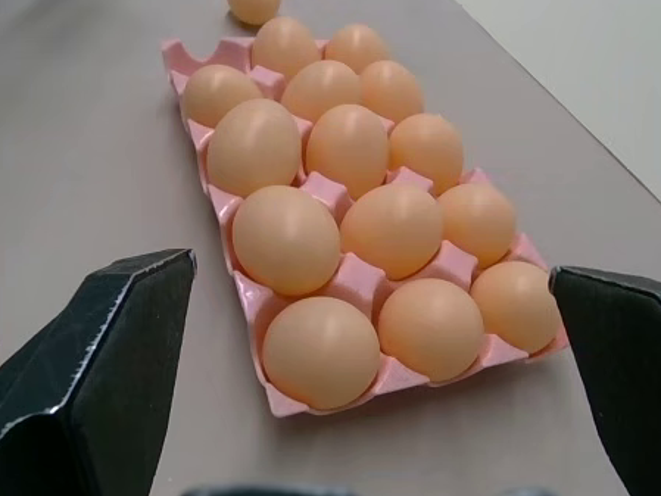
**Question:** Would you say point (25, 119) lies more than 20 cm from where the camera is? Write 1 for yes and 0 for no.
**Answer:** 1

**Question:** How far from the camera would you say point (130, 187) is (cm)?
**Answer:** About 27.9 cm.

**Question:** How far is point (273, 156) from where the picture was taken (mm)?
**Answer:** About 249 mm.

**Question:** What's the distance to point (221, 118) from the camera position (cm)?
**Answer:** About 27.6 cm.

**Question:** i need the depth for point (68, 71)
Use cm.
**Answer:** About 33.2 cm.

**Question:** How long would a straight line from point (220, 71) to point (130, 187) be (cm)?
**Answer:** About 7.1 cm.

